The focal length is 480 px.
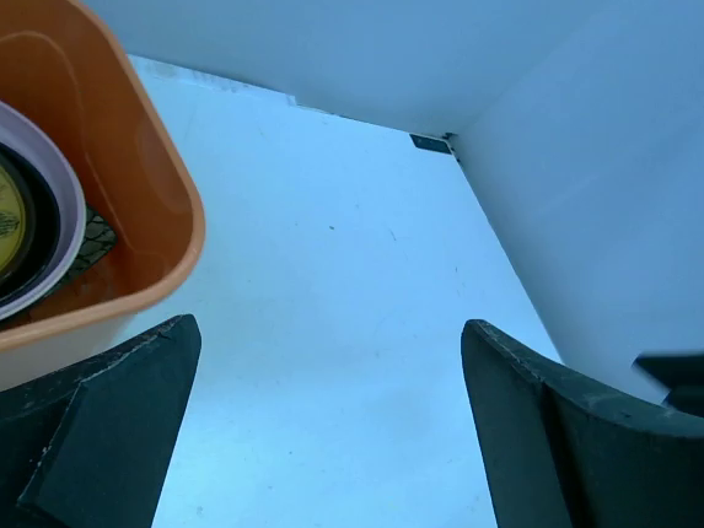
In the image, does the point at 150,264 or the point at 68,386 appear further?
the point at 150,264

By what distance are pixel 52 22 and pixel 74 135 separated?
3.49 inches

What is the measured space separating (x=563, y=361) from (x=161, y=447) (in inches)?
34.18

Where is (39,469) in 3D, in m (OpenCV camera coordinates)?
(-0.050, 0.033, 0.075)

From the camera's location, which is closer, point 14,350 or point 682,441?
point 682,441

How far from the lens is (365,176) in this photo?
75.4 cm

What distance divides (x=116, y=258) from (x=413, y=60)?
0.582 metres

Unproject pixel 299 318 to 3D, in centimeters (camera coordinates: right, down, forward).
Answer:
(-5.9, 6.1, 53.9)

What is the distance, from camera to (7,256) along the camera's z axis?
1.044 ft

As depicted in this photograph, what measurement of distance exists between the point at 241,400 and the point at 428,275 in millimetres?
360

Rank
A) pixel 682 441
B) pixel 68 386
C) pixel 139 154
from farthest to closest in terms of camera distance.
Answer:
pixel 139 154 > pixel 68 386 > pixel 682 441

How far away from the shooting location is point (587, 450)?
0.233 ft

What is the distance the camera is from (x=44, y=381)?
9.3 cm

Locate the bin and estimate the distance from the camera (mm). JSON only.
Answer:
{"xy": [146, 184], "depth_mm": 360}

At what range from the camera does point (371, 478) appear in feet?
1.602

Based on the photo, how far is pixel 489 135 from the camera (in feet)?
3.207

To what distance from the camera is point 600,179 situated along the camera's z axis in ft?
2.691

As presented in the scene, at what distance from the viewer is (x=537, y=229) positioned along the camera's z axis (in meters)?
0.906
